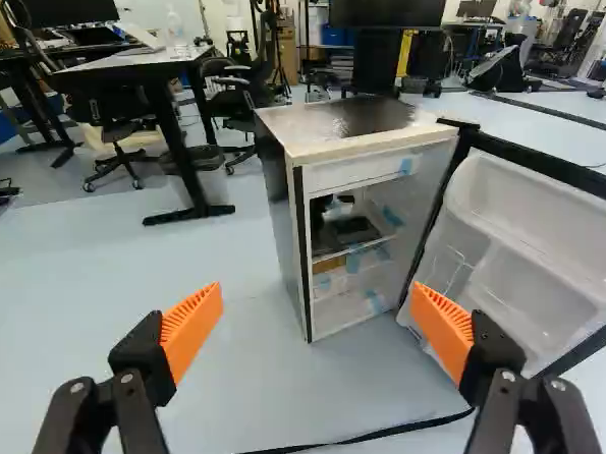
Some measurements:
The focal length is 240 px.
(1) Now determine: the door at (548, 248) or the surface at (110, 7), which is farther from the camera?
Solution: The surface at (110, 7)
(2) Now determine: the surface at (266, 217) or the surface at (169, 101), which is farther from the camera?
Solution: The surface at (266, 217)
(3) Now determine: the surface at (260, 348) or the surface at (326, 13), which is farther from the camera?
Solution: The surface at (326, 13)
